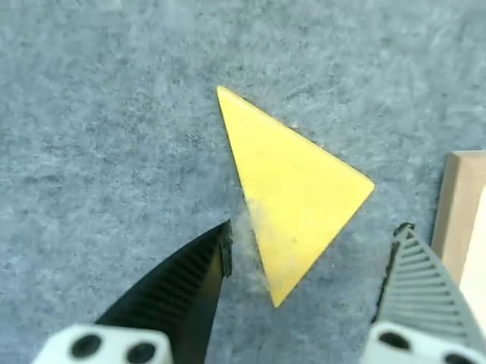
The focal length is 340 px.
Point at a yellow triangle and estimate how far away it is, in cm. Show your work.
Location: (302, 193)
Endpoints: (245, 197), (352, 168)
Size in the image = √((352 - 245)² + (197 - 168)²) = 111 px
Real size ≈ 4.3 cm
Depth = focal length × real size / size in the image = 340 × 4.3 / 111 = 13.2 cm
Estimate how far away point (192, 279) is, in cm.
10.3
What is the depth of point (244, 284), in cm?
16.0
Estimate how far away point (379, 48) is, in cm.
12.2
